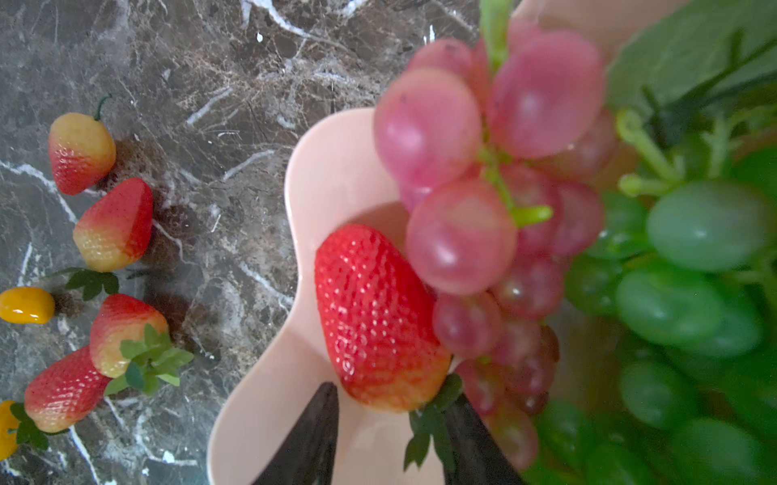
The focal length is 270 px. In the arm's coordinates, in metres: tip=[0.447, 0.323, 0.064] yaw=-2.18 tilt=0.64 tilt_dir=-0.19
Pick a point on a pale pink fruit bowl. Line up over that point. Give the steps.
Pale pink fruit bowl: pixel (328, 176)
Going straight down, the gripper lands at: (384, 394)
Gap right in the picture: about -0.014 m
Gap up in the picture: about 0.069 m
Picture right, in the arm's axes = (cos(yaw), sin(yaw)) = (cos(-2.18), sin(-2.18)) = (-0.572, -0.820)
Picture up, in the arm's axes = (-sin(yaw), cos(yaw)) = (0.820, -0.572)
Move = gap right * picture right + gap up * picture up = -0.014 * (-0.572, -0.820) + 0.069 * (0.820, -0.572) = (0.065, -0.028) m
Target = tip + move = (0.447, 0.323) + (0.065, -0.028) = (0.512, 0.295) m
Length of the move = sqrt(0.065^2 + (-0.028)^2) = 0.071 m
Lined up before moving (within 0.02 m)? 0.071 >= 0.02, so no
